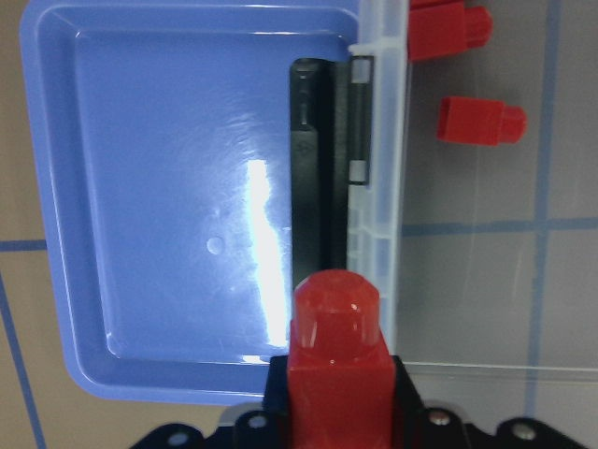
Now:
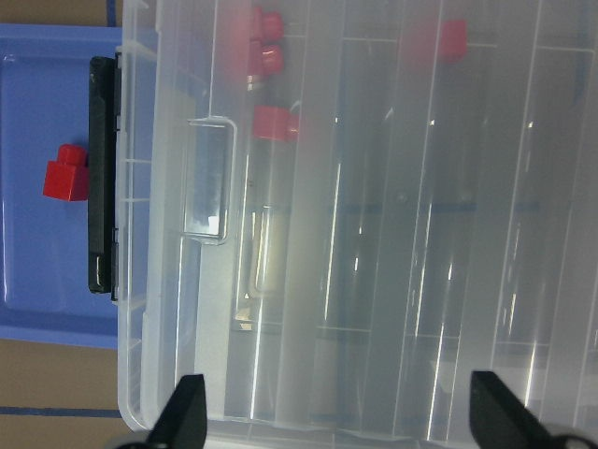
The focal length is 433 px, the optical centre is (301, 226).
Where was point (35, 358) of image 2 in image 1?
[149, 404]
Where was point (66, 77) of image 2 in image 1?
[164, 57]
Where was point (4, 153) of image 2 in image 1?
[87, 165]
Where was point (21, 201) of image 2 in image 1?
[116, 225]
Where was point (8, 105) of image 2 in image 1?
[87, 100]
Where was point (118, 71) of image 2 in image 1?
[354, 87]
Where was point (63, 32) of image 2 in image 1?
out of view
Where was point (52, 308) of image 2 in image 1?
[167, 349]
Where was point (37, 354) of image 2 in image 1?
[152, 400]
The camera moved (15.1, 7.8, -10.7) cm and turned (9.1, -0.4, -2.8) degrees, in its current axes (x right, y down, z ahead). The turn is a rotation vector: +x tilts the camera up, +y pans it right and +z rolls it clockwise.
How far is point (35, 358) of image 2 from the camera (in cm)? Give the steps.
Match in image 1: (149, 404)
Lens distortion: small
Without the rotation = (149, 404) rotated by (-9.1, 0.4, 2.8) degrees = (129, 482)
Parallax in y = 482 − 358 = 124 px
Pixels from centre = 482 − 226 = 256 px
Depth = (focal length × move down − pixels from centre × move ahead) ÷ parallax = (433 × 7.8 − 256 × (-10.7)) ÷ 124 = (3377.4 − (-2739.2)) ÷ 124 = 6116.6 ÷ 124 = 49.3 cm
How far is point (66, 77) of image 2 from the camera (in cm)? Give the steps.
Match in image 1: (164, 57)
Lens distortion: small
Without the rotation = (164, 57) rotated by (-9.1, 0.4, 2.8) degrees = (180, 126)
Parallax in x = 180 − 66 = 114 px
Pixels from centre = 180 − 301 = -121 px
Depth = (focal length × move right − pixels from centre × move ahead) ÷ parallax = (433 × 15.1 − (-121) × (-10.7)) ÷ 114 = (6538.3 − 1294.7) ÷ 114 = 5243.6 ÷ 114 = 46.0 cm
